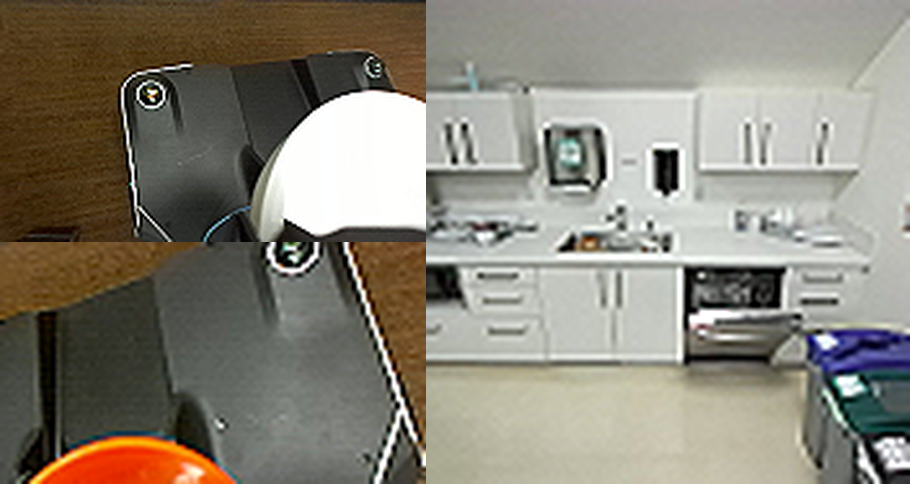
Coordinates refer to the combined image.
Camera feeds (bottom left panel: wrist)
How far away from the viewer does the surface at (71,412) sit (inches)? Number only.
21.0
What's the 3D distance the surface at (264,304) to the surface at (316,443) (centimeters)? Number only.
16.2
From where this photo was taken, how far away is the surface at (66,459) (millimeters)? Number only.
111
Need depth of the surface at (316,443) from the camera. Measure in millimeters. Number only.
404
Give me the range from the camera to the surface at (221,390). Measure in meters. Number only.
0.444
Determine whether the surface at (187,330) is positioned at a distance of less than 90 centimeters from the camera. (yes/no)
yes
